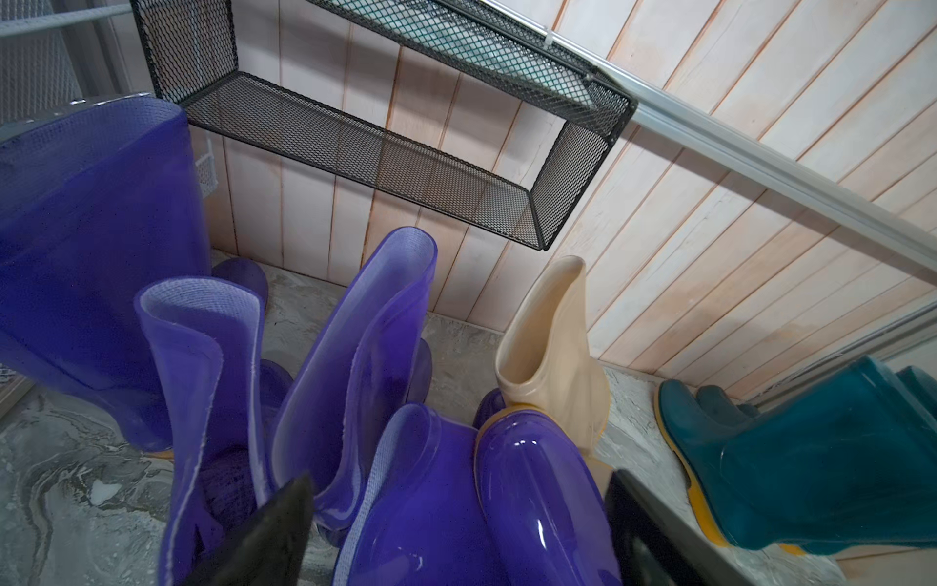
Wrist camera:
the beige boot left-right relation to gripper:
right
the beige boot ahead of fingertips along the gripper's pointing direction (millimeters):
143
